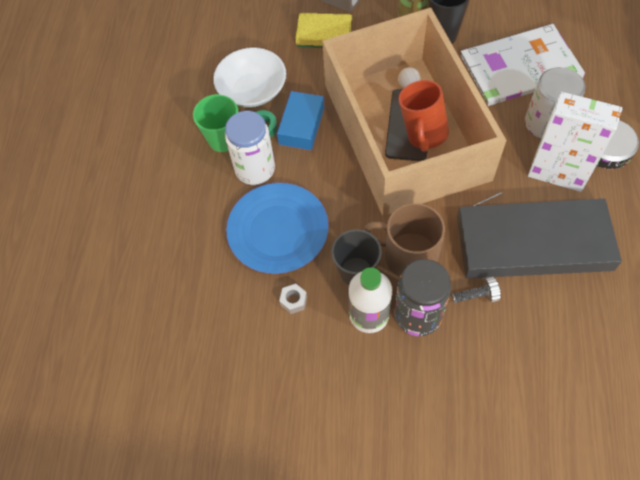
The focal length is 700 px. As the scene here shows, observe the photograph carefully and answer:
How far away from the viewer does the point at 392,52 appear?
1.29 metres

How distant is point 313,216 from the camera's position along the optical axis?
1186 mm

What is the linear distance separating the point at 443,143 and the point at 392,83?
16.1 centimetres

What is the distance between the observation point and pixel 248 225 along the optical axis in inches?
46.84

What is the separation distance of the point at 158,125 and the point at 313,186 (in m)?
0.33

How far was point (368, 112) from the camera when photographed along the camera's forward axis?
1287 mm

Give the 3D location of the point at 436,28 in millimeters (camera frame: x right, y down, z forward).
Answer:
(200, -364, 1216)

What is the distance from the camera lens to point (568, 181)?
1.18 metres

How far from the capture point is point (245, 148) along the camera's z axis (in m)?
1.13

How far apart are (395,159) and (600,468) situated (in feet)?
1.90

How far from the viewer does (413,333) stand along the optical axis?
3.548 feet

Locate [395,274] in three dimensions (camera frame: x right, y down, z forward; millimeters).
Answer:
(122, 56, 1141)

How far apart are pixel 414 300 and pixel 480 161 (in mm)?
293

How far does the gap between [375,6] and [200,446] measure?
0.91 meters

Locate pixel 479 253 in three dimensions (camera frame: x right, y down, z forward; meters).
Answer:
(0.250, 0.021, 1.113)

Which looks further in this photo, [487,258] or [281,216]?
[281,216]

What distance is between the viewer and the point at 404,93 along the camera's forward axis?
1186mm

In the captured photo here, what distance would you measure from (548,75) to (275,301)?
58.2 cm

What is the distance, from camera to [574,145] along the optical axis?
1101mm

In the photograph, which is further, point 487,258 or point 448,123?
point 448,123
